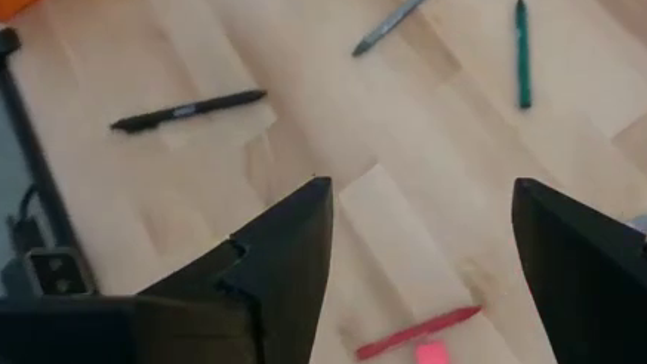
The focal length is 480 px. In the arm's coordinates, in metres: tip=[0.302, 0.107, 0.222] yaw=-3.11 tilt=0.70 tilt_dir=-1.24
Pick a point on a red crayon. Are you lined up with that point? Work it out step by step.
Red crayon: pixel (416, 330)
Where the gripper would land, going straight down: (481, 240)
Offset right in the image ~ -0.045 m
Offset up in the image ~ -0.058 m
Image right, in the arm's axes = (cos(yaw), sin(yaw)) = (cos(-3.11), sin(-3.11)) = (-1.000, -0.032)
Image up, in the arm's axes = (-sin(yaw), cos(yaw)) = (0.032, -1.000)
Move = offset right * image right + offset up * image up = -0.045 * (-1.000, -0.032) + (-0.058) * (0.032, -1.000) = (0.043, 0.059) m
Goal = tip + move = (0.302, 0.107) + (0.043, 0.059) = (0.345, 0.166) m
Distance to move = sqrt(0.043**2 + 0.059**2) = 0.073 m
Lined up (within 0.02 m)? 0.073 >= 0.02, so no
